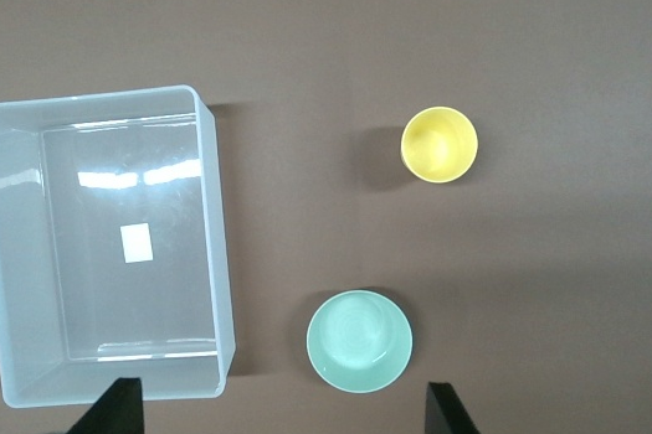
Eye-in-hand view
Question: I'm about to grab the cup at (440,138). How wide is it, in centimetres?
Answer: 8.9

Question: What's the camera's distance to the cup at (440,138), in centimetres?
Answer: 56.3

